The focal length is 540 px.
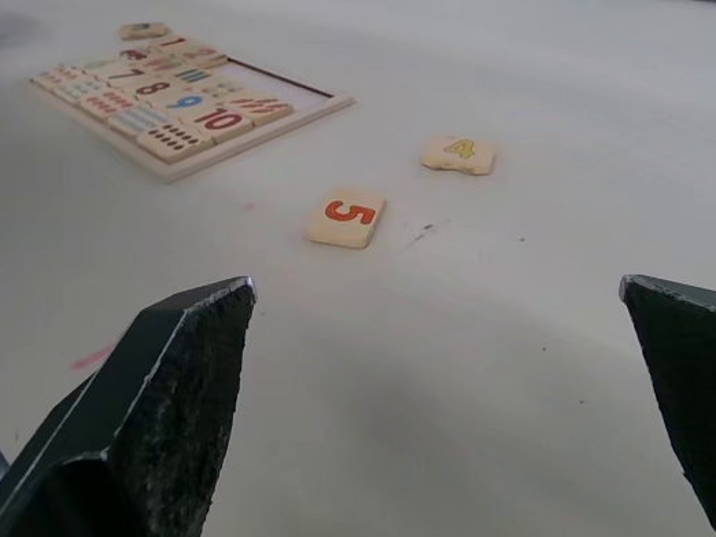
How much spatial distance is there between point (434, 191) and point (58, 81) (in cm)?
28.3

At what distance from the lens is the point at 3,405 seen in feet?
0.547

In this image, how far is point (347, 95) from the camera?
33.4cm

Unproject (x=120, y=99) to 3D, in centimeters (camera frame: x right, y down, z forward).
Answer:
(-14.9, -10.6, 33.6)

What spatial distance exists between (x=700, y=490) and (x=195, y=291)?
84mm

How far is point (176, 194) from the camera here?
255mm

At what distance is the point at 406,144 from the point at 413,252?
0.093 metres

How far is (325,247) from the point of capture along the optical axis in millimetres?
220

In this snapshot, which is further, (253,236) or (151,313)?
(253,236)

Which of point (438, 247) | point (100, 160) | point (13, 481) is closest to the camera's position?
point (13, 481)

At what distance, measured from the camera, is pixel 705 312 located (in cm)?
7.4

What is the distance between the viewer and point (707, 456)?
7.4cm

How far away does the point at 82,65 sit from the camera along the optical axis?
1.281 ft

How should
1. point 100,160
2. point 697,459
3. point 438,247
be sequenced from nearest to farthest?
1. point 697,459
2. point 438,247
3. point 100,160

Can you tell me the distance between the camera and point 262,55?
15.74 inches

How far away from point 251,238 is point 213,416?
0.493 ft

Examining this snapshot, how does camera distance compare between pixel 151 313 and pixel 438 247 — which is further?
pixel 438 247

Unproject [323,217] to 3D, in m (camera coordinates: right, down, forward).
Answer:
(-0.016, -0.023, 0.233)

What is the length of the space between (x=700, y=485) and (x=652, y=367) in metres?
0.021

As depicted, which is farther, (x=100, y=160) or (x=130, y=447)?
(x=100, y=160)

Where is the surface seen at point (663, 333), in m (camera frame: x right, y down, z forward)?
(0.051, 0.011, 0.086)

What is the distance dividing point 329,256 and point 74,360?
0.097 m

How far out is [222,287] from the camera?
92 millimetres
